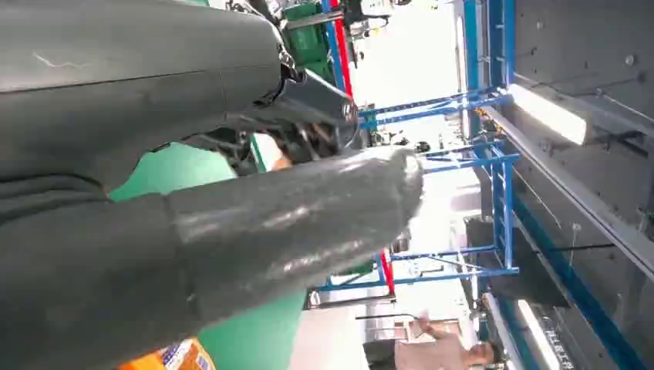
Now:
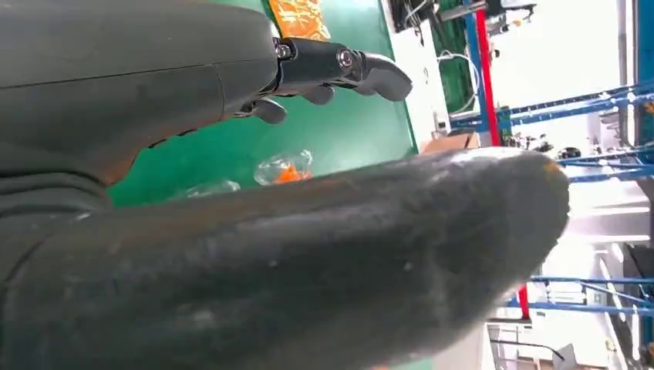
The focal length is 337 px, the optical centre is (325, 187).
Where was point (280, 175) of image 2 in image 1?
hidden
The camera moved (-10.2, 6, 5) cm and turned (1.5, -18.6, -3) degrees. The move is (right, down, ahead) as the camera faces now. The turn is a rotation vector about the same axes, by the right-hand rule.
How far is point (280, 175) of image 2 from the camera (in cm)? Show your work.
Same point in image 1: hidden, so can't triangulate
Depth: about 35.7 cm
